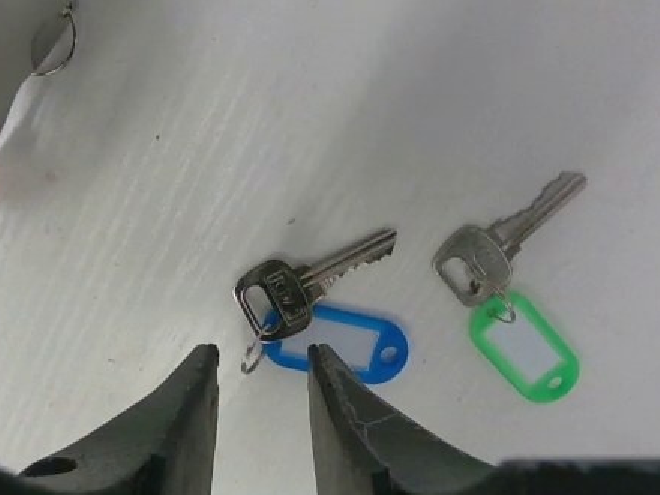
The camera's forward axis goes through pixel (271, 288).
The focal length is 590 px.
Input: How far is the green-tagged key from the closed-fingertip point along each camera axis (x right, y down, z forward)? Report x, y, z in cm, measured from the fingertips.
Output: (8.4, 0.1, 4.3)
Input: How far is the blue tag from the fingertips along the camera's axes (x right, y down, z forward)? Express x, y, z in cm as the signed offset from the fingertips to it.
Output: (4.0, 0.4, 4.2)
